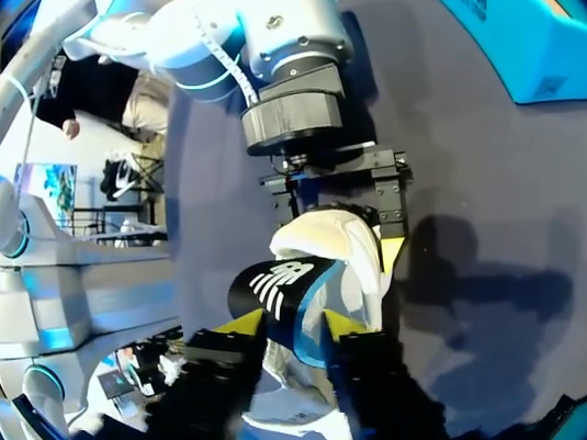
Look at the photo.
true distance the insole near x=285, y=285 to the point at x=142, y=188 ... 260.9 cm
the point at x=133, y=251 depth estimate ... 69.1 cm
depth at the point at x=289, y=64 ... 15.7 cm
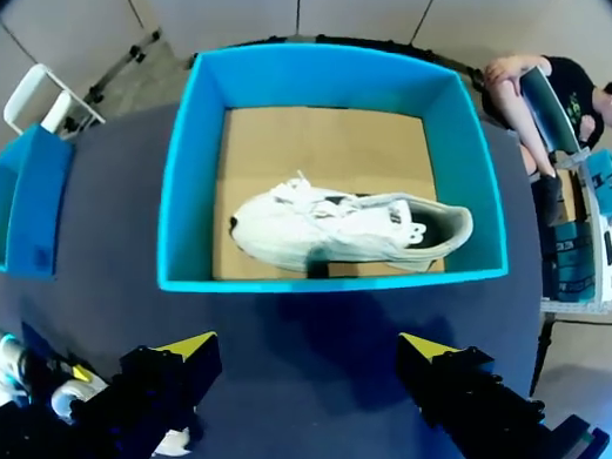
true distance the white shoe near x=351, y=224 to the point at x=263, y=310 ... 17.7 cm
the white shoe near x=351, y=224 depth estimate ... 25.2 cm
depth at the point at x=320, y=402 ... 30.6 cm
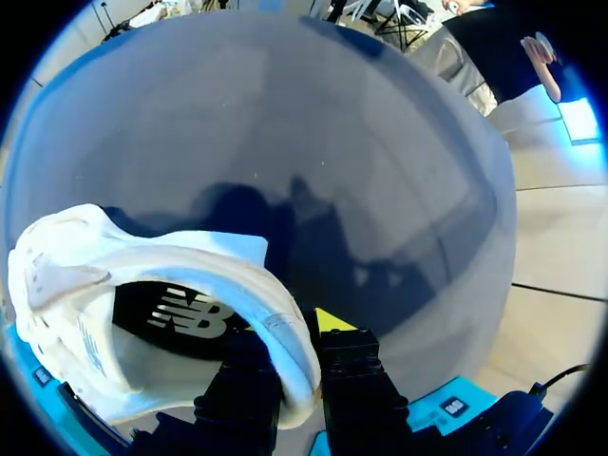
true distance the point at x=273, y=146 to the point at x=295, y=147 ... 2.1 cm
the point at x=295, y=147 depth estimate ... 17.7 cm
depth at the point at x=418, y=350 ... 22.2 cm
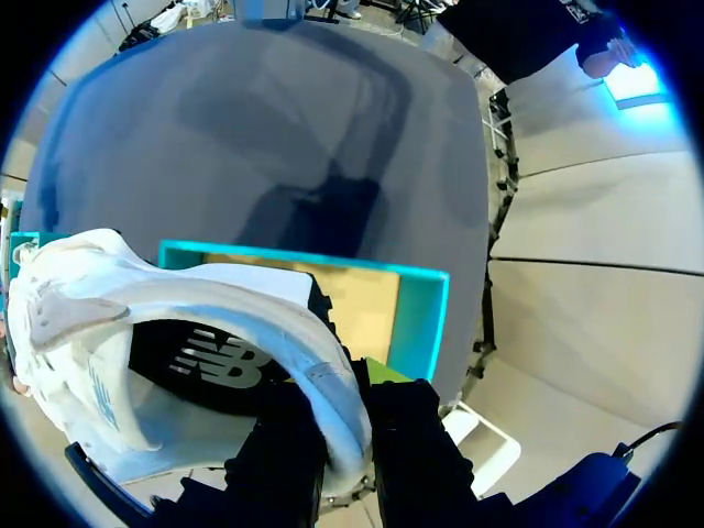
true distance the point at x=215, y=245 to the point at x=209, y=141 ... 26.3 cm
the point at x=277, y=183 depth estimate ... 36.9 cm
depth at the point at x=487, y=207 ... 48.9 cm
